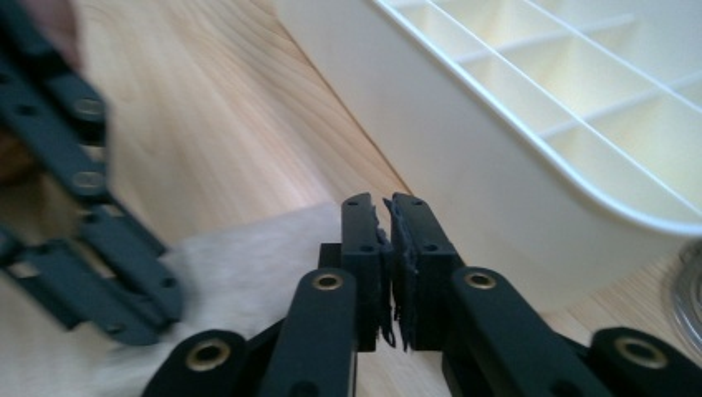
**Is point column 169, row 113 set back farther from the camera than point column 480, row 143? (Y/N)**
Y

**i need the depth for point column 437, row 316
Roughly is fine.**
74 mm

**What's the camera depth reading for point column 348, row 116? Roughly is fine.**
217 mm

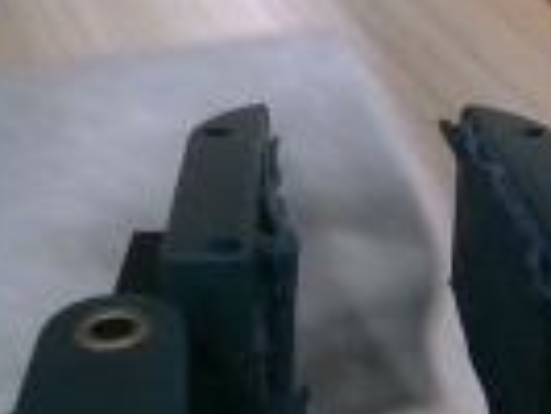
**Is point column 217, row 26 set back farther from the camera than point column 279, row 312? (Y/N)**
Y

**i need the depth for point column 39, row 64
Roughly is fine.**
153 mm

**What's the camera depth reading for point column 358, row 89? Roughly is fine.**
152 mm

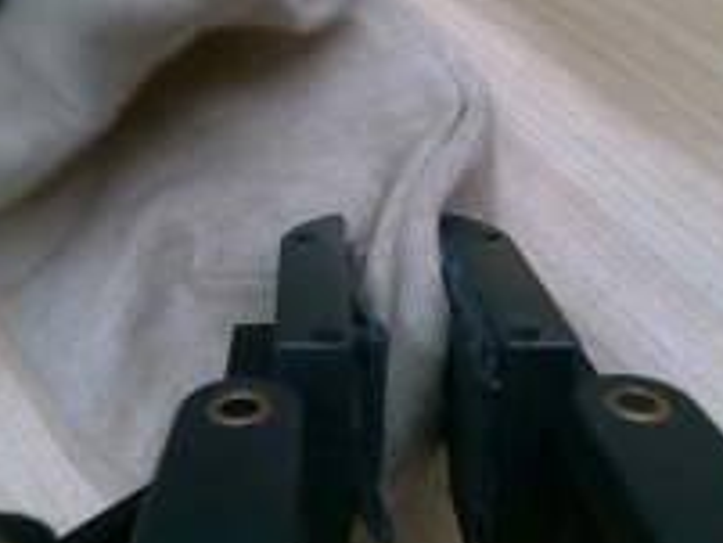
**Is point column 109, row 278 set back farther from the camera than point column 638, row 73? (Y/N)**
N

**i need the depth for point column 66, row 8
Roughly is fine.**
79 mm

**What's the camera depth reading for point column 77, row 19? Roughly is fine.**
80 mm

